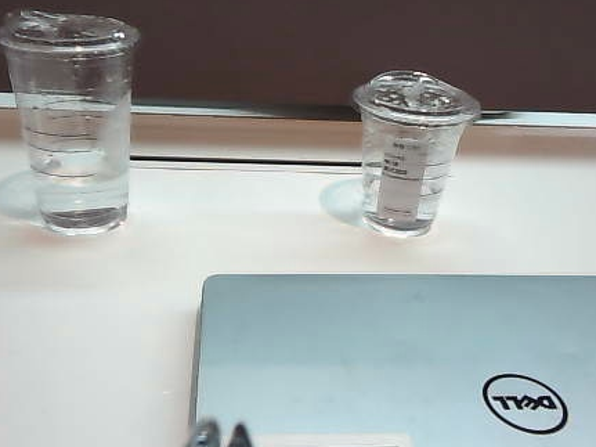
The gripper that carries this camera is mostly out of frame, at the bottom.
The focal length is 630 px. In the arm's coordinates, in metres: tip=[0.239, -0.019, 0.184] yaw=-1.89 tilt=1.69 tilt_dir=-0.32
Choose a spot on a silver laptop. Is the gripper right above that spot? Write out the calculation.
Silver laptop: pixel (552, 399)
Spot straight below the gripper: below the picture
Error right in the picture ~ 0.148 m
Error up in the picture ~ 0.183 m
Picture right, in the arm's axes = (cos(yaw), sin(yaw)) = (cos(-1.89), sin(-1.89)) = (-0.314, -0.949)
Picture up, in the arm's axes = (-sin(yaw), cos(yaw)) = (0.949, -0.314)
Move = error right * picture right + error up * picture up = 0.148 * (-0.314, -0.949) + 0.183 * (0.949, -0.314) = (0.127, -0.198) m
Target = tip + move = (0.239, -0.019) + (0.127, -0.198) = (0.366, -0.217) m
Distance to move = sqrt(0.127**2 + (-0.198)**2) = 0.235 m
Lined up (within 0.02 m)? 0.235 >= 0.02, so no
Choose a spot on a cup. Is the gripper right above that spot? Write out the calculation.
Cup: pixel (69, 61)
Spot straight below the gripper: below the picture
Error right in the picture ~ -0.131 m
Error up in the picture ~ 0.332 m
Picture right, in the arm's axes = (cos(yaw), sin(yaw)) = (cos(-1.89), sin(-1.89)) = (-0.314, -0.949)
Picture up, in the arm's axes = (-sin(yaw), cos(yaw)) = (0.949, -0.314)
Move = error right * picture right + error up * picture up = -0.131 * (-0.314, -0.949) + 0.332 * (0.949, -0.314) = (0.356, 0.020) m
Target = tip + move = (0.239, -0.019) + (0.356, 0.020) = (0.595, 0.001) m
Distance to move = sqrt(0.356**2 + 0.020**2) = 0.357 m
Lined up (within 0.02 m)? 0.357 >= 0.02, so no
